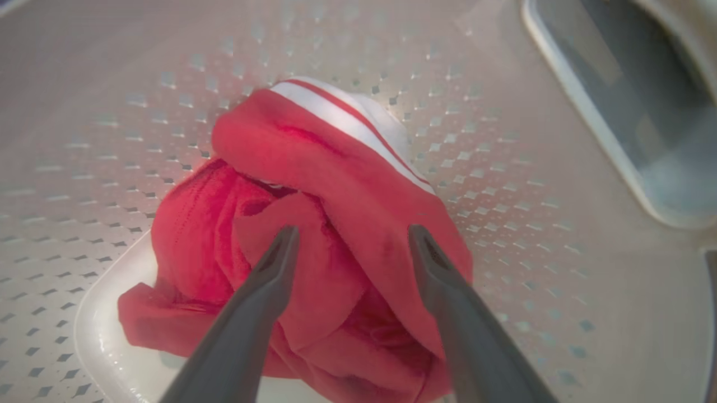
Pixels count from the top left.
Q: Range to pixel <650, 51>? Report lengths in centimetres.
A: 23.5
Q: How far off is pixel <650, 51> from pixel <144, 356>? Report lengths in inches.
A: 19.5
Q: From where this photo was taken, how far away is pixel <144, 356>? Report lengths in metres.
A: 0.193
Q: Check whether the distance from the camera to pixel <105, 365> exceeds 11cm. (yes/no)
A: Yes.
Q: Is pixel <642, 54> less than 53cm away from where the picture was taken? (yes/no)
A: Yes.
